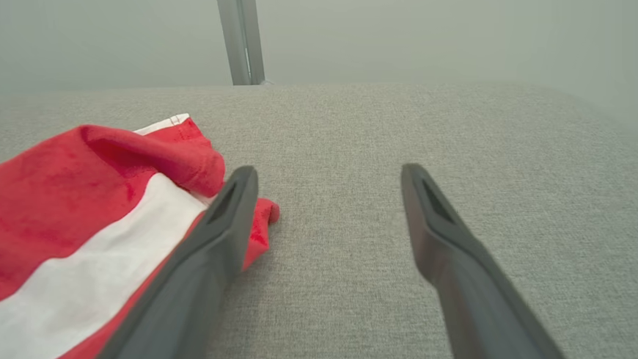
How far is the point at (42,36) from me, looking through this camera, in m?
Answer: 0.622 m
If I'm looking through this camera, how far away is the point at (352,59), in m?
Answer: 0.674 m
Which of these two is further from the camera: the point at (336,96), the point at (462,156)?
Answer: the point at (336,96)
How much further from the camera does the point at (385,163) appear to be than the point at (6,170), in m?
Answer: 0.144 m
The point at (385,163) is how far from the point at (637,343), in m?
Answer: 0.184 m
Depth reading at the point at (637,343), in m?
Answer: 0.190 m
